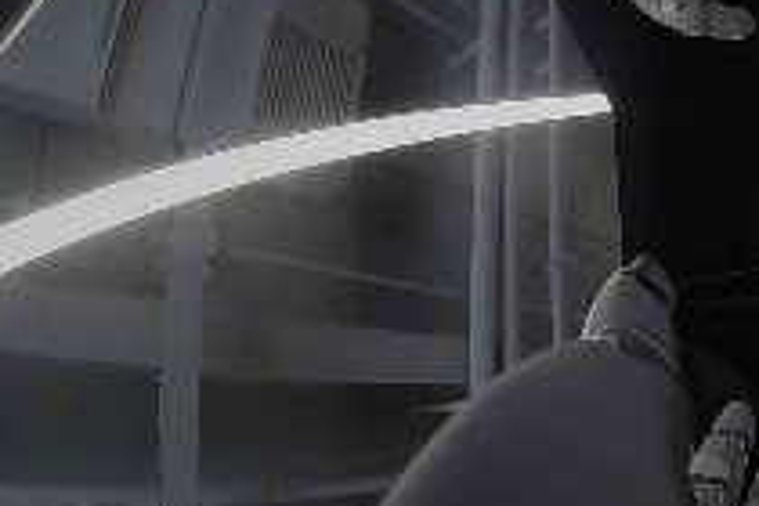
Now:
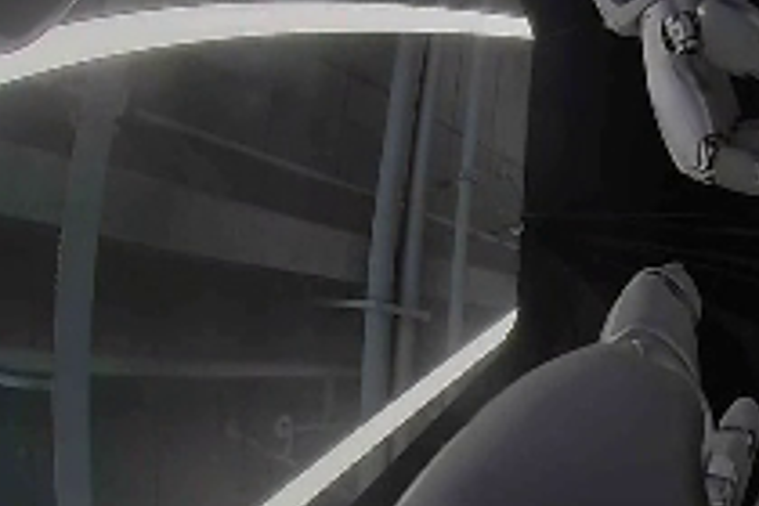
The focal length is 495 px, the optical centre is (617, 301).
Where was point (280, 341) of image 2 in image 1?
[389, 455]
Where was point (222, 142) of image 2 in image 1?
[313, 268]
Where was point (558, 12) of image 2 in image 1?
[635, 76]
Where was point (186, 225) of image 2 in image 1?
[285, 353]
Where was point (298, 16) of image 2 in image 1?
[376, 132]
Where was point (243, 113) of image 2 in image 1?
[332, 237]
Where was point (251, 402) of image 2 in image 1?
out of view
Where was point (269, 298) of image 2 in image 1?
[375, 413]
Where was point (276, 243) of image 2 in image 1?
[377, 359]
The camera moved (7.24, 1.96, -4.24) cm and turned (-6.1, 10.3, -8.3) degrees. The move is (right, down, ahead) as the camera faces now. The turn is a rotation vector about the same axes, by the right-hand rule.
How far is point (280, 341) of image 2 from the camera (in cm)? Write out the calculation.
Match in image 1: (389, 455)
Lens distortion: too large to triangulate
Estimated depth ≈ 184.3 cm
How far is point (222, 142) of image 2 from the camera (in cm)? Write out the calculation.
Match in image 1: (313, 268)
Lens distortion: too large to triangulate
Estimated depth ≈ 148.0 cm
